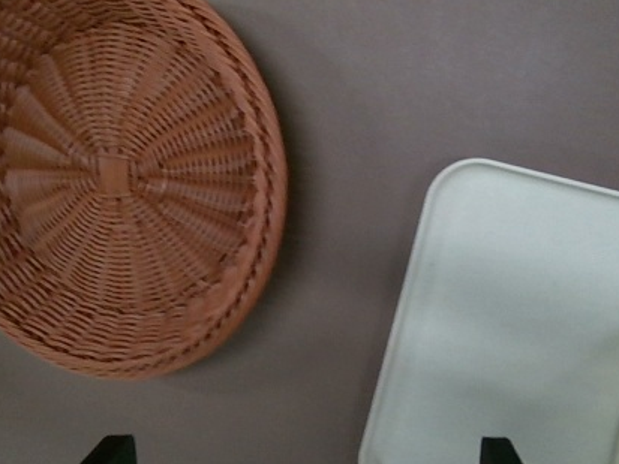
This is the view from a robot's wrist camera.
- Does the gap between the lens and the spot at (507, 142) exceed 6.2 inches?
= Yep.
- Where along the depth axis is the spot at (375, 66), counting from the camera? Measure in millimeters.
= 399
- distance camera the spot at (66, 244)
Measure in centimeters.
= 47.9
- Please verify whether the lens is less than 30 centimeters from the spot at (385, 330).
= Nope.
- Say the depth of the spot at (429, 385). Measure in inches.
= 16.4
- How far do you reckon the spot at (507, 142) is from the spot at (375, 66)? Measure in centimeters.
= 10.3
